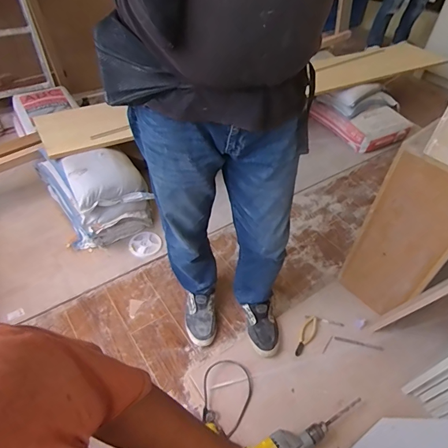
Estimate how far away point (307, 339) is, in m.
1.176
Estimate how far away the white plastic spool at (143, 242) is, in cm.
143.8
